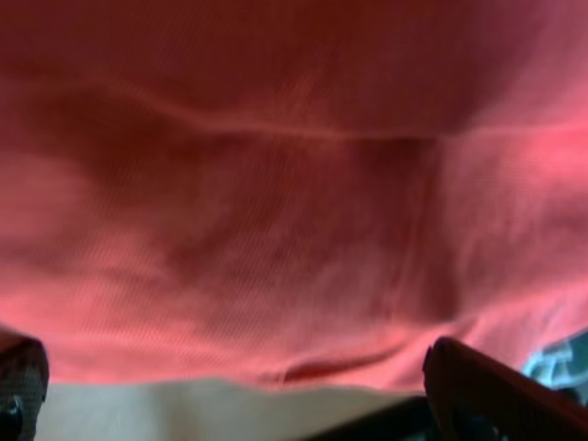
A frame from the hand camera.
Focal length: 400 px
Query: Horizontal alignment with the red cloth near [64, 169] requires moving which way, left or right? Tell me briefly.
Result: left
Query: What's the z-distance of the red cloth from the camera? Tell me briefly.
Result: The camera is 8 centimetres from the red cloth.
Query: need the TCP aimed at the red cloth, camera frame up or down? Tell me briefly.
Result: Up, in the image.
